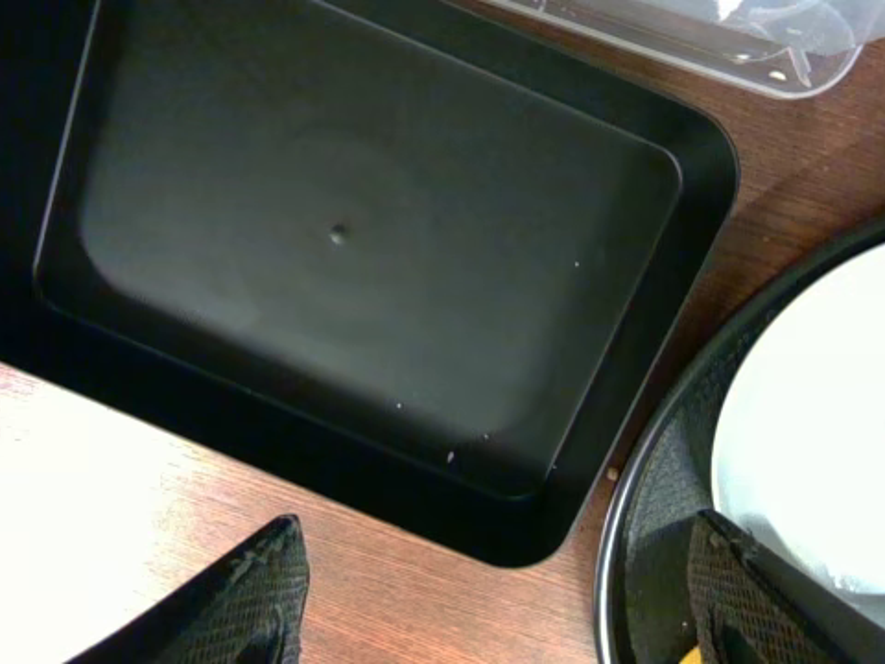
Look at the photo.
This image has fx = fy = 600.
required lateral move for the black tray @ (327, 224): Left
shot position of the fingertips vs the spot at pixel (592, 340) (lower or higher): Lower
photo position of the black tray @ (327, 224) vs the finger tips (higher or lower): Higher
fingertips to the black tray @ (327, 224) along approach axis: 17.9 centimeters
